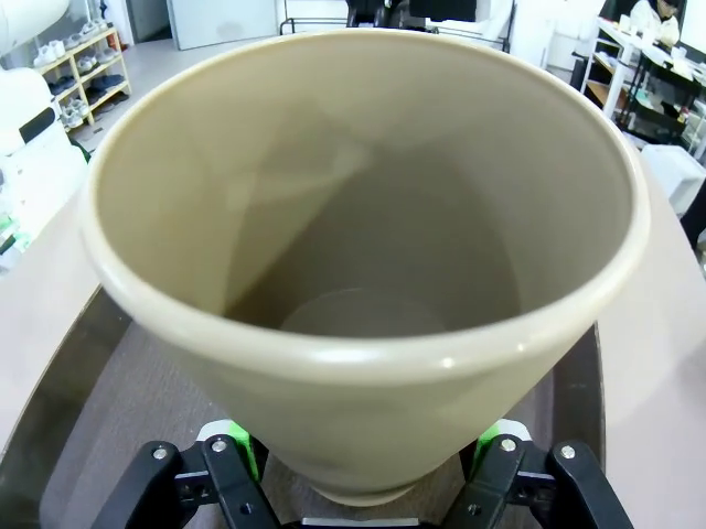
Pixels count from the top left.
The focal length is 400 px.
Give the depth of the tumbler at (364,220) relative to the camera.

Roughly 13.9 centimeters

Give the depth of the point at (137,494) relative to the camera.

Roughly 7.3 centimeters

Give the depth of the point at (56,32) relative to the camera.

Roughly 197.2 centimeters

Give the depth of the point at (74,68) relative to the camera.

Roughly 200.0 centimeters

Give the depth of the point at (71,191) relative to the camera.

Roughly 44.2 centimeters

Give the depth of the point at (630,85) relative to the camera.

Roughly 178.3 centimeters

